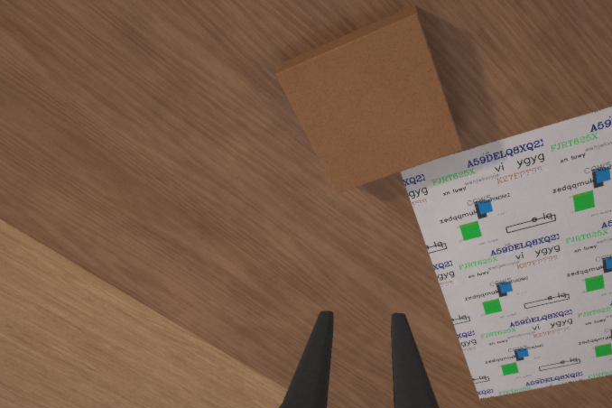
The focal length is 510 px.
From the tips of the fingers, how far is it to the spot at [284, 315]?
Roughly 35.6 cm.

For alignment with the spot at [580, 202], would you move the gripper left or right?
The answer is right.

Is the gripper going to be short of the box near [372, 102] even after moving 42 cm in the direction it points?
No

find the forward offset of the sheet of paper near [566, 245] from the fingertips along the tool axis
About 25.6 cm, forward only.

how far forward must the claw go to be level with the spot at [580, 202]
That'd be 25.3 cm.

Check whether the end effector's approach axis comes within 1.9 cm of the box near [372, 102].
Yes

